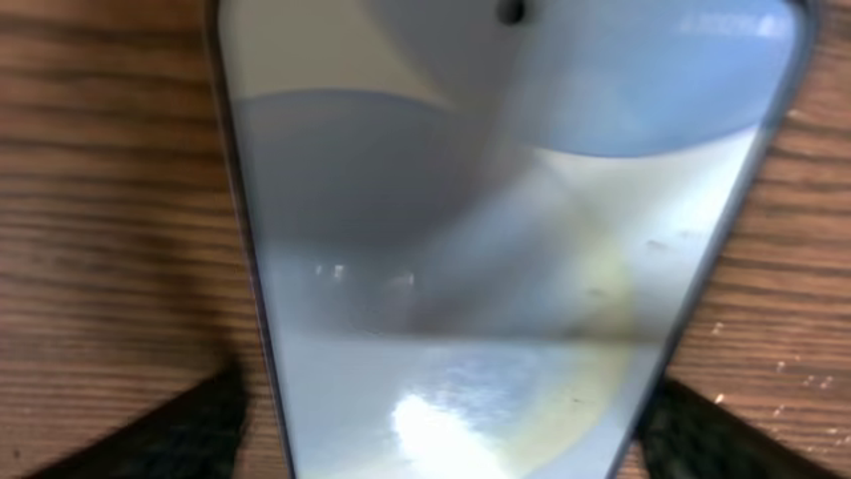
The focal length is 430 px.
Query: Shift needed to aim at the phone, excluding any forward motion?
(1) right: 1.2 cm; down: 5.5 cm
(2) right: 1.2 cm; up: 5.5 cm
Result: (2) right: 1.2 cm; up: 5.5 cm
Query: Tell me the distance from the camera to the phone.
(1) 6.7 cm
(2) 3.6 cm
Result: (1) 6.7 cm
